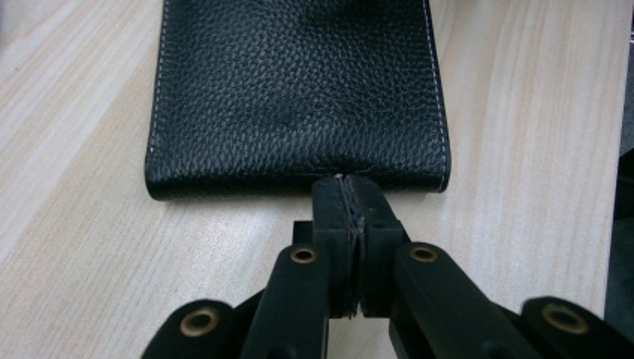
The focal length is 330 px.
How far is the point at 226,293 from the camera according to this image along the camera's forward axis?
11.6cm

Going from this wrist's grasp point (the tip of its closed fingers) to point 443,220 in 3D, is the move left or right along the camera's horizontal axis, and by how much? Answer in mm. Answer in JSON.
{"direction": "right", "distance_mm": 38}

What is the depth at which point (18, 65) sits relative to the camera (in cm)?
14.7

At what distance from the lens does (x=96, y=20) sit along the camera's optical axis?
0.511ft

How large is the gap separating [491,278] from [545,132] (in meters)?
0.067

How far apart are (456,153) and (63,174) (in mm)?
160

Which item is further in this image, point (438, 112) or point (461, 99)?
point (461, 99)

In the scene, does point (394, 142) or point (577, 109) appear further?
point (577, 109)

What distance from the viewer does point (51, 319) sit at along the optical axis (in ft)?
0.370

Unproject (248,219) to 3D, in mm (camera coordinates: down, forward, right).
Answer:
(14, 118, -25)

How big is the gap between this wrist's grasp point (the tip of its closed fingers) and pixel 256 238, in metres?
0.035

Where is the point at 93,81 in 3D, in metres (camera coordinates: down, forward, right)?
(-0.044, 0.145, -0.101)

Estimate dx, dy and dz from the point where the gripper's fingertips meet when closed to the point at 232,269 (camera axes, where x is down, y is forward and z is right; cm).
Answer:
(2.6, 0.5, -4.1)

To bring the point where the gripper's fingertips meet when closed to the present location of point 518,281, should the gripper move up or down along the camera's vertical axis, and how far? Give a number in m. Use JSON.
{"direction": "down", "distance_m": 0.029}

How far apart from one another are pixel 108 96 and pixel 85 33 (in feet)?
0.127

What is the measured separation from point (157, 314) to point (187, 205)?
0.040 meters

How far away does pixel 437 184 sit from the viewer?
10.5 centimetres

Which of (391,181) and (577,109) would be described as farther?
(577,109)

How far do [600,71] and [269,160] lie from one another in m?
0.152

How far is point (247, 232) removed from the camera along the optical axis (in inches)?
4.83

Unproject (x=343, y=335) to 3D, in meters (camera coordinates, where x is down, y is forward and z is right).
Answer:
(0.048, 0.099, 0.008)

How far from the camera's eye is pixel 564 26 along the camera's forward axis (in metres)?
0.151

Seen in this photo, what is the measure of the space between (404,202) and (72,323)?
0.123 meters

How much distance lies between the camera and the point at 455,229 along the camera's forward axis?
122mm

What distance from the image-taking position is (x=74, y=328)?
0.112m
